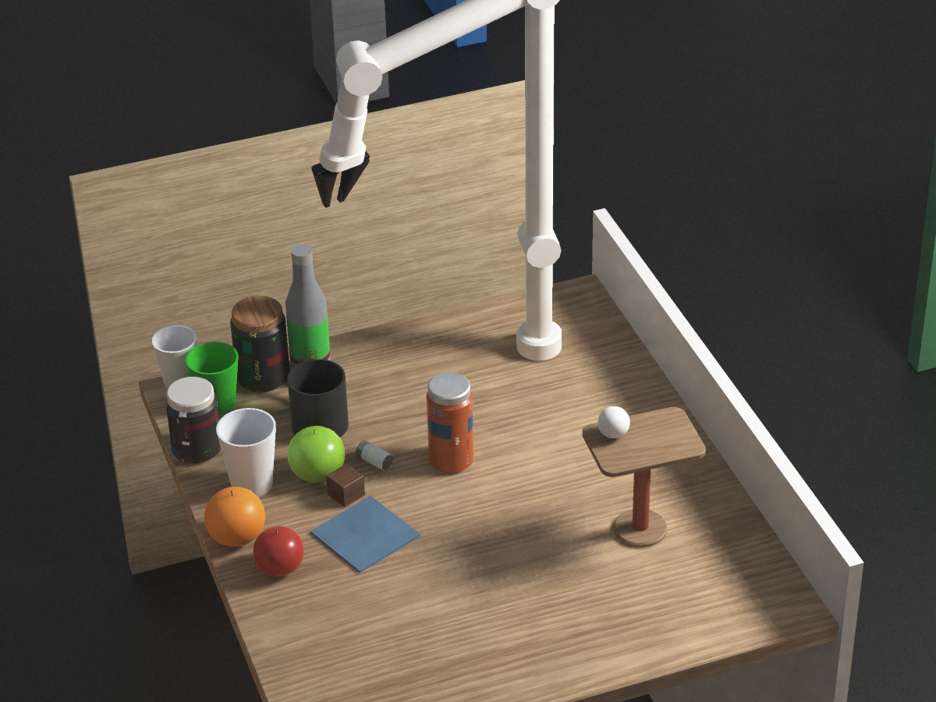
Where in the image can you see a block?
[345, 485]

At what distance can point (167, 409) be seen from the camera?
319.6 centimetres

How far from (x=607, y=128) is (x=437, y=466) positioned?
2.133 metres

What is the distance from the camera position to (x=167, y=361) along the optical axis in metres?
3.321

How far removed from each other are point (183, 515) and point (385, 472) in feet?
2.986

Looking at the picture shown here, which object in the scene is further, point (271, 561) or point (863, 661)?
point (863, 661)

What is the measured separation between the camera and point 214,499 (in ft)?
10.076

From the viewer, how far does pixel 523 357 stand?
3.413 m

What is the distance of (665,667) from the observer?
2.907 meters

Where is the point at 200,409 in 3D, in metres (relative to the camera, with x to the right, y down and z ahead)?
(-0.376, 0.083, 3.178)

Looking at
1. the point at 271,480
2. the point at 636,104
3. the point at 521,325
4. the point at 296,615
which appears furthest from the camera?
the point at 636,104

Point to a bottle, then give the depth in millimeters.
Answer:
[306,310], 3280 millimeters

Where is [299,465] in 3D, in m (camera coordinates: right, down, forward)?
(-0.236, 0.160, 3.160)

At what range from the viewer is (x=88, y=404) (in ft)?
14.596

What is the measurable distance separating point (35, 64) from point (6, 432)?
1.385m

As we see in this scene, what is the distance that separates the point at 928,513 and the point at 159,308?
1.465m

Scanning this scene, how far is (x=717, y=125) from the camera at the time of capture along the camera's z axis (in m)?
5.196

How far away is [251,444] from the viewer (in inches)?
122.19

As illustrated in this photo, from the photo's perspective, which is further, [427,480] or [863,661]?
[863,661]
